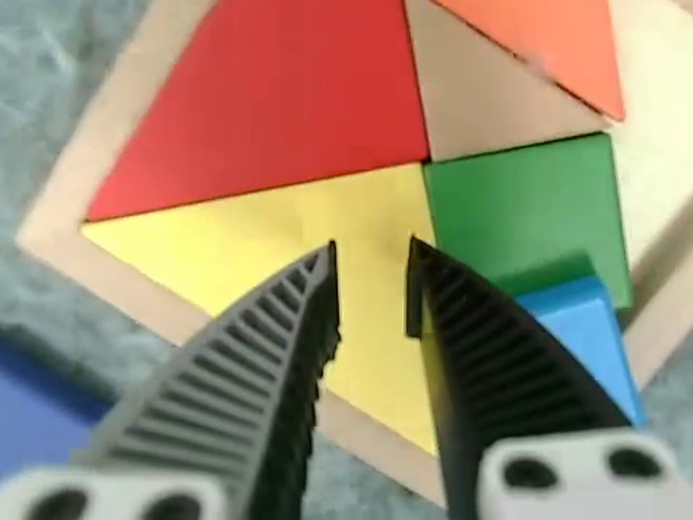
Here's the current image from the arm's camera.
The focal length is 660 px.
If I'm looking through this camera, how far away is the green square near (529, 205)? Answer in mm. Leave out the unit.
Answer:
125
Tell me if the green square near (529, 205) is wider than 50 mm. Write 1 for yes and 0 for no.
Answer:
0
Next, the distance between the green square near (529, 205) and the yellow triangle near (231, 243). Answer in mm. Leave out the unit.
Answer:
58
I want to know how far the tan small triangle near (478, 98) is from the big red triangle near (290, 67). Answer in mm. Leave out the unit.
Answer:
35
